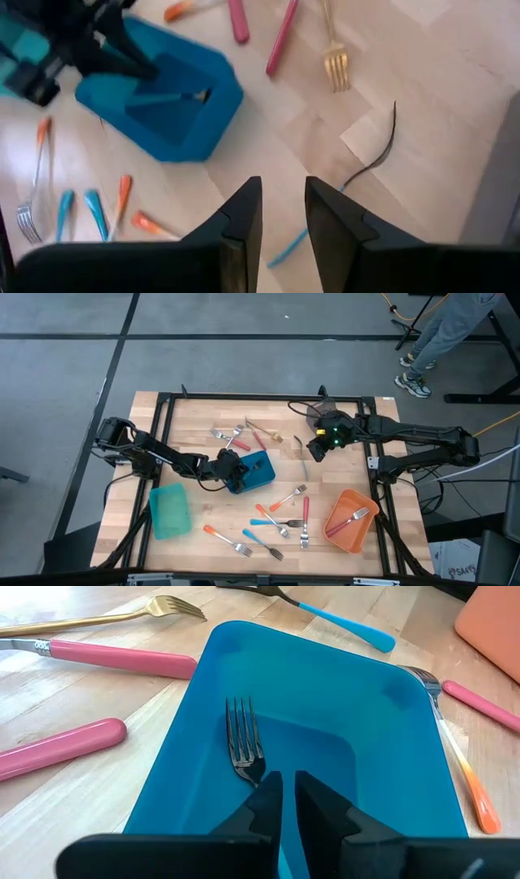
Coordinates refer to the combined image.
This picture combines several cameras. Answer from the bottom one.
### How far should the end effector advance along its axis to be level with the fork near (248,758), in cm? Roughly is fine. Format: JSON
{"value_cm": 6}

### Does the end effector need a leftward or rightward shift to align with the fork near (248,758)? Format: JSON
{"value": "left"}

